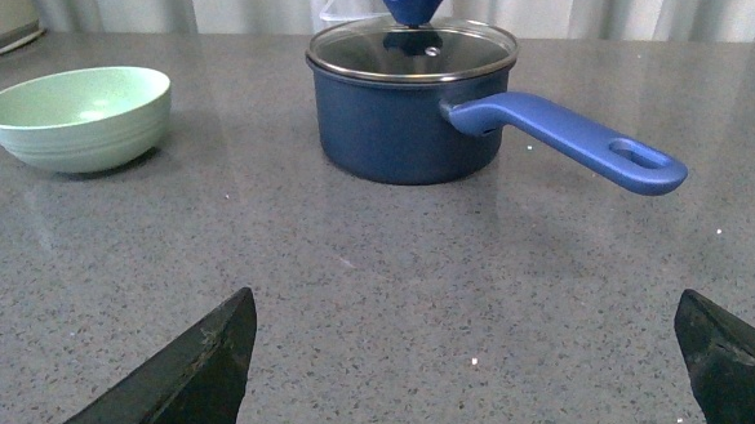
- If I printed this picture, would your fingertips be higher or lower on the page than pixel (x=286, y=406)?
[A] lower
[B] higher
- [B] higher
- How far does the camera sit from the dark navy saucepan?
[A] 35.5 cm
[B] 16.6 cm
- [A] 35.5 cm
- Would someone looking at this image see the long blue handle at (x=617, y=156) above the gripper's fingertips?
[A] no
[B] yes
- [B] yes
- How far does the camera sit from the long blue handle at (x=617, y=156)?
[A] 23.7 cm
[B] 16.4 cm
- [A] 23.7 cm
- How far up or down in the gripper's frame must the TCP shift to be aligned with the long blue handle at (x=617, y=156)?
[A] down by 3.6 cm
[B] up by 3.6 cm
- [A] down by 3.6 cm
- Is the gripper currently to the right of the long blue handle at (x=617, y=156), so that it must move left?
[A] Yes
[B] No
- [B] No
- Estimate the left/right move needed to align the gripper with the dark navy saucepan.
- Left by 0.8 cm
